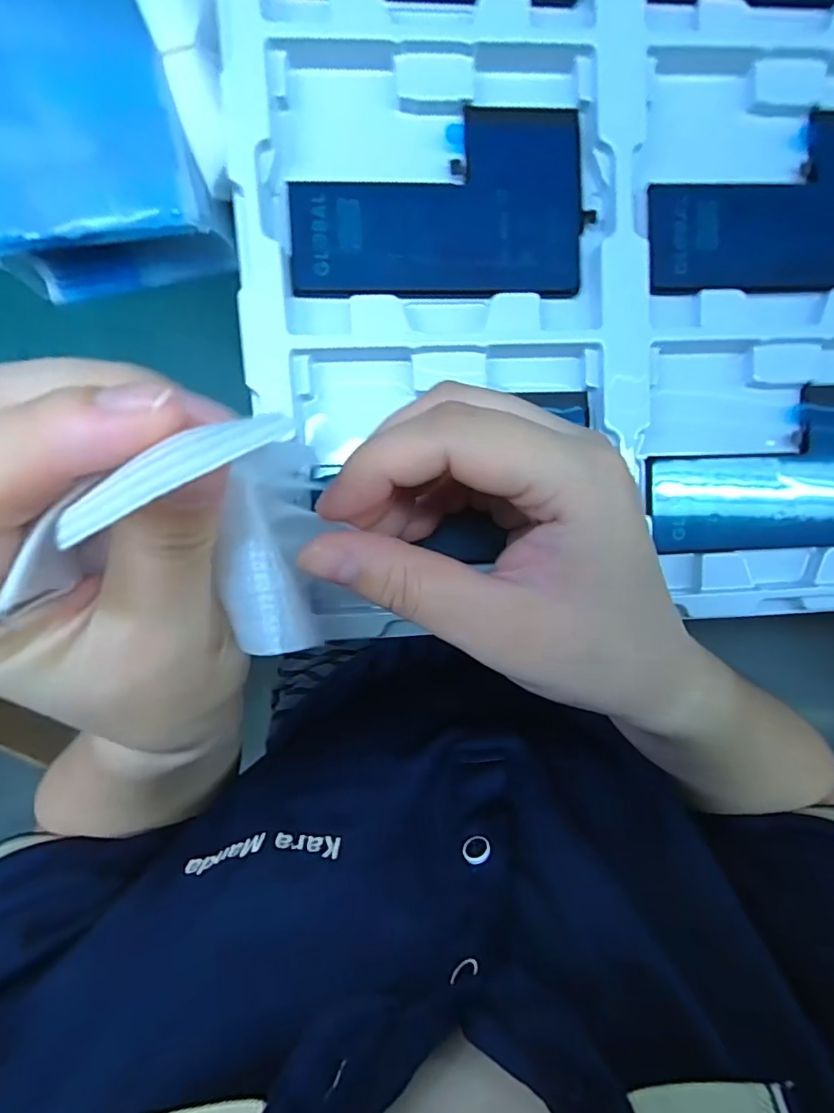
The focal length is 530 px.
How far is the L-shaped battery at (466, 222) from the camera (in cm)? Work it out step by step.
Edges: (287, 199), (580, 199)
Real size ≈ 11.0 cm
Apparent size = 580 − 287 = 293 px
Depth = focal length × real size / apparent size = 530 × 11.0 / 293 = 19.9 cm
